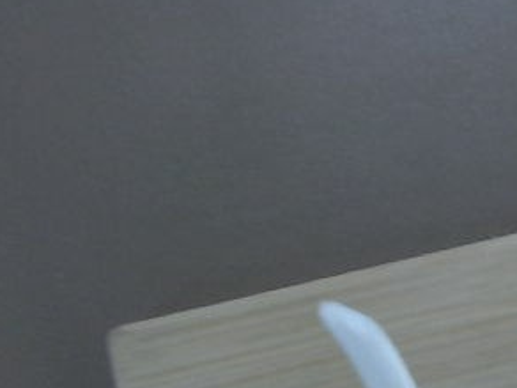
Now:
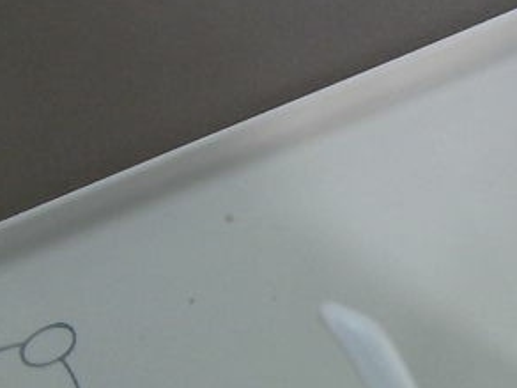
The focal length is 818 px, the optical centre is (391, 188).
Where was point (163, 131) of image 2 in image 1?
out of view
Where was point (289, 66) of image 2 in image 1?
out of view
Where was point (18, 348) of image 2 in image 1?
out of view
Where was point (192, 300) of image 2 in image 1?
out of view
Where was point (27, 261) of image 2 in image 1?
out of view
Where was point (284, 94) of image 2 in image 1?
out of view
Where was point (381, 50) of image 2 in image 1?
out of view
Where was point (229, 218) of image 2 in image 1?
out of view
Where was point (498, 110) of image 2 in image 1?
out of view
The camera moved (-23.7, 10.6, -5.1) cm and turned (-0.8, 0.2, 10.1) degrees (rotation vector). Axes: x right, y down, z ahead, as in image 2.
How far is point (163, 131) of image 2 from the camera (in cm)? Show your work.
Same point in image 1: out of view, so can't triangulate
Depth by eye ~ 28.1 cm
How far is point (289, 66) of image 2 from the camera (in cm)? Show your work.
Same point in image 1: out of view, so can't triangulate
Depth by eye ~ 28.2 cm
